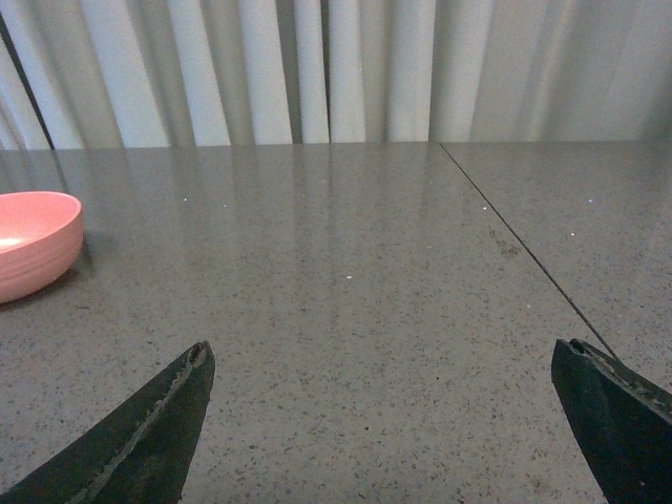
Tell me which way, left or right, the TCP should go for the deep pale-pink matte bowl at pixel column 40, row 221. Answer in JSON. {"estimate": "left"}
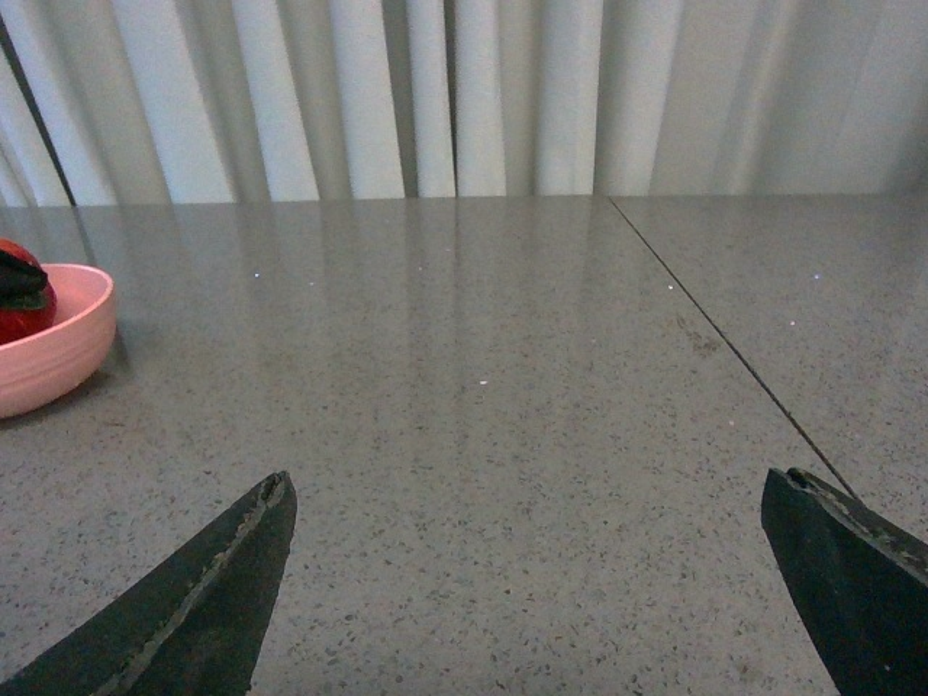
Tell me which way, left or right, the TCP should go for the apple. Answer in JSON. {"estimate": "left"}
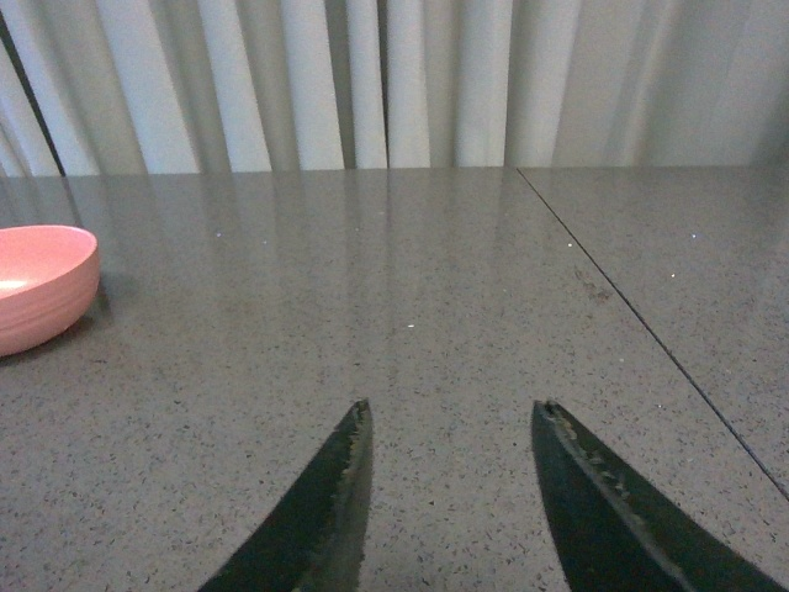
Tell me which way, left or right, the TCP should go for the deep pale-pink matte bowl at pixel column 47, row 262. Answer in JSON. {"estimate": "left"}
